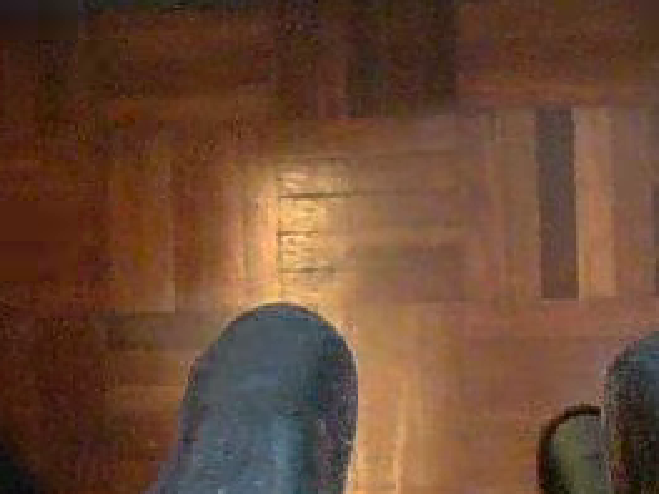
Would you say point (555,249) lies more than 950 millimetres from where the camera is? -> nope
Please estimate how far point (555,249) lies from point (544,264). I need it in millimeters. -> approx 12 millimetres
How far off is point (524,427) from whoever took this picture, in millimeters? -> I'd estimate 655 millimetres.
